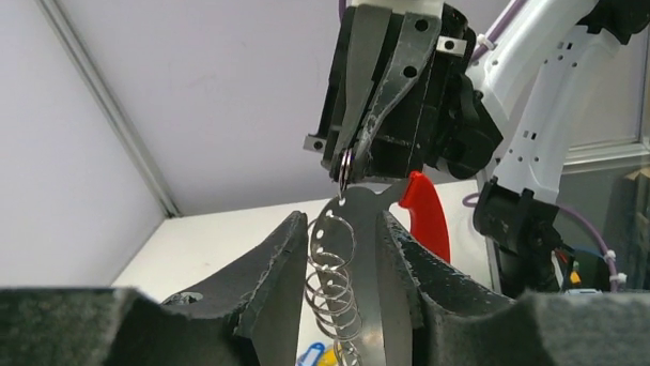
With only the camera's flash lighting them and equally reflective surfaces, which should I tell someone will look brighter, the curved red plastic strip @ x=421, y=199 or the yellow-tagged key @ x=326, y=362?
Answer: the curved red plastic strip
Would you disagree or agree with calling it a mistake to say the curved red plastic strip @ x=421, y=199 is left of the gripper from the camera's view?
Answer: agree
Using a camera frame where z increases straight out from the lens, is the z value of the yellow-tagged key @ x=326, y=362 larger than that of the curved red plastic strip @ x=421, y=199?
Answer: yes
